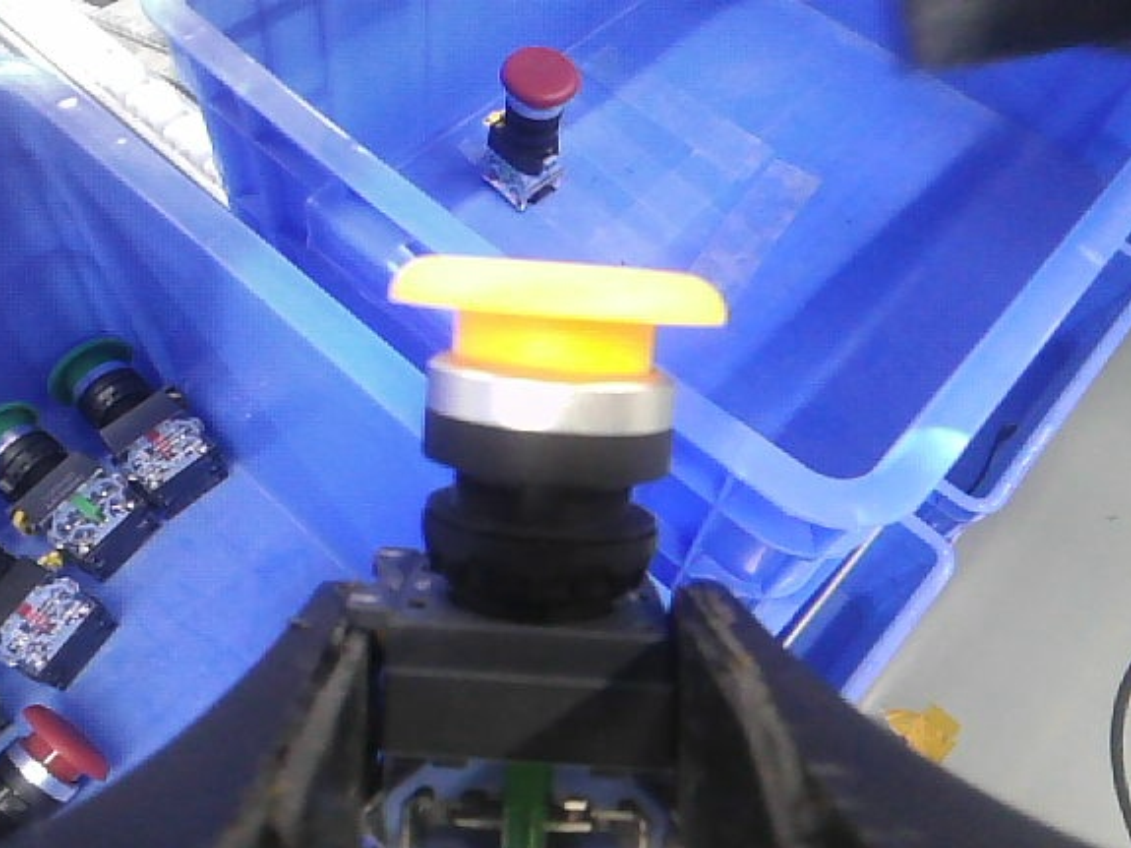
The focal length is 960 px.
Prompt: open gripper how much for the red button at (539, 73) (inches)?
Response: 1.5in

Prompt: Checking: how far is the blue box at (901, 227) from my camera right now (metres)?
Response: 0.542m

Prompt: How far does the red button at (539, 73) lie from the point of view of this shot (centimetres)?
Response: 47.1cm

